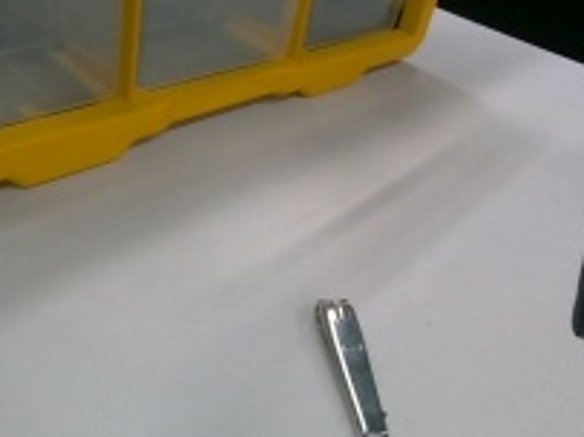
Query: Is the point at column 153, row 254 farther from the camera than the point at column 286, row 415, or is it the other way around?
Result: The point at column 153, row 254.
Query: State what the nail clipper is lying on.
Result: The nail clipper is lying on the white surface.
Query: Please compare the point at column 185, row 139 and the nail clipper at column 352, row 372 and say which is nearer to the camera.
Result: The nail clipper at column 352, row 372.
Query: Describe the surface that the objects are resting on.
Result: A plain white tabletop
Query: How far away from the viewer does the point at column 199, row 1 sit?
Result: About 29.7cm.
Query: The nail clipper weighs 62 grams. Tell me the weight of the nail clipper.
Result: 62 grams
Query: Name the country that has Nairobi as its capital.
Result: Nairobi is the capital of Kenya.
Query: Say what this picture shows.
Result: A silver nail clipper lies on a white surface in front of a yellow-framed container with clear panels, with a dark object partly visible at the right edge.
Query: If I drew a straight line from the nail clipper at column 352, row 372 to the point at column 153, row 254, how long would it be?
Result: About 9.0cm.
